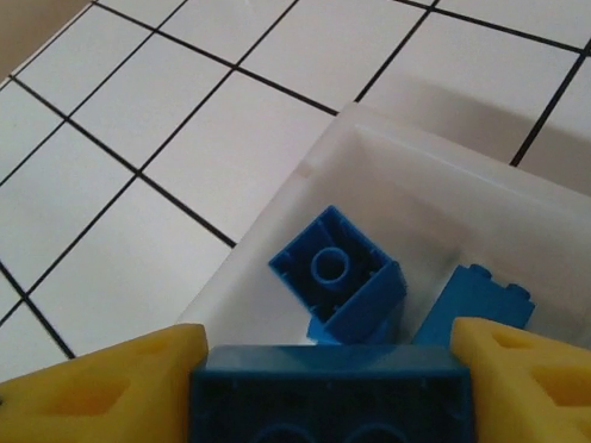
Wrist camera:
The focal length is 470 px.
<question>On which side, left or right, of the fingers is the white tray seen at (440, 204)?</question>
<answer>right</answer>
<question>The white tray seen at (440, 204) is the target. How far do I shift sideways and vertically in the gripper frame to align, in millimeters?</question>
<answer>right by 47 mm and down by 23 mm</answer>
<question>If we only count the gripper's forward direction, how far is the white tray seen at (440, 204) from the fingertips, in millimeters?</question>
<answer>95 mm</answer>
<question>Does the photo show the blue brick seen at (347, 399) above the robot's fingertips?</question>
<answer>no</answer>
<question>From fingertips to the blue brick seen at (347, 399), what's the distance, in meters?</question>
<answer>0.019 m</answer>
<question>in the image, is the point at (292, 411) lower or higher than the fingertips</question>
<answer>lower</answer>
